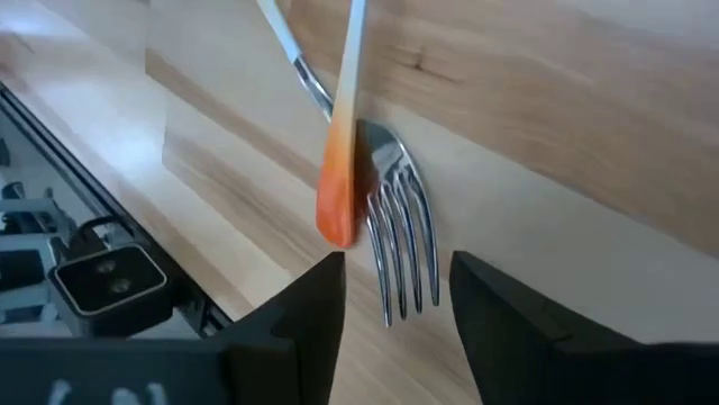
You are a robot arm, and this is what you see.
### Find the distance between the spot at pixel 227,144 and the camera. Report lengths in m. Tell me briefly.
0.172 m, roughly.

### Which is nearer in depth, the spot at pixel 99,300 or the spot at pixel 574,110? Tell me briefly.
The spot at pixel 574,110.

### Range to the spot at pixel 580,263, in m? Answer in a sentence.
That's 0.094 m.

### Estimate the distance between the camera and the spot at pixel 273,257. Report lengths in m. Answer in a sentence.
I'd estimate 0.168 m.

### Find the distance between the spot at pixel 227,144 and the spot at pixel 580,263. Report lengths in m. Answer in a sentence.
It's about 0.150 m.

